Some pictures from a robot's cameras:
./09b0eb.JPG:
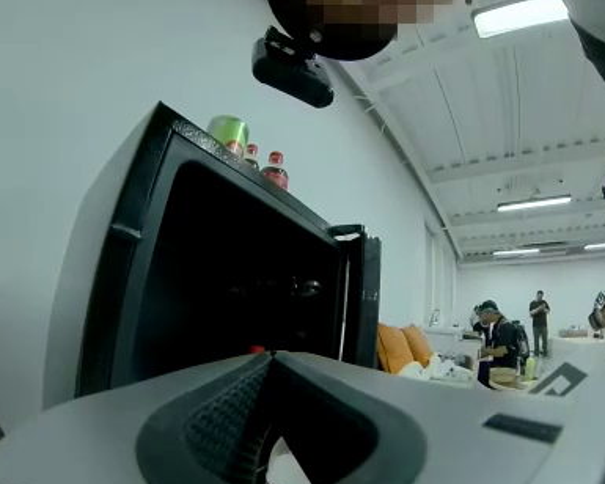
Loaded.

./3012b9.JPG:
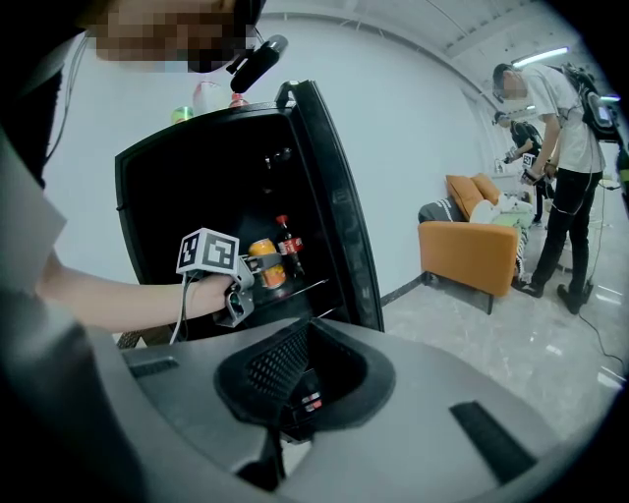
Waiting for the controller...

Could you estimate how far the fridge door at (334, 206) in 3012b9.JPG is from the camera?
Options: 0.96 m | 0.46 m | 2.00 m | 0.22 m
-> 0.22 m
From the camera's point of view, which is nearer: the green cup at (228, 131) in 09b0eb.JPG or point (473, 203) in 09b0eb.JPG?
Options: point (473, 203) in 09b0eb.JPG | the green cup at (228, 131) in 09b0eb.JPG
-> the green cup at (228, 131) in 09b0eb.JPG
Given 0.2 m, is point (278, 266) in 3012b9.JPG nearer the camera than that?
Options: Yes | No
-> No
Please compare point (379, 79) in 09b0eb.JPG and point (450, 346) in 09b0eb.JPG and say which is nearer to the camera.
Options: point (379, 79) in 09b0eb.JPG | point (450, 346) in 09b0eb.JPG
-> point (379, 79) in 09b0eb.JPG
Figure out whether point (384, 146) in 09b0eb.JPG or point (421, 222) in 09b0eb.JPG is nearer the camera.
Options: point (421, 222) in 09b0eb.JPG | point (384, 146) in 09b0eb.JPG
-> point (384, 146) in 09b0eb.JPG
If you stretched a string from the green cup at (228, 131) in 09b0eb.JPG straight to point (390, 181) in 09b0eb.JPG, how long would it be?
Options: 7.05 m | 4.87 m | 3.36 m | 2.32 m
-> 2.32 m
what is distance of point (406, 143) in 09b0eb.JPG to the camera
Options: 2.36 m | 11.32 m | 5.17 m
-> 2.36 m
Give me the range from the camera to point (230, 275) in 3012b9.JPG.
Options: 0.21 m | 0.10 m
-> 0.21 m
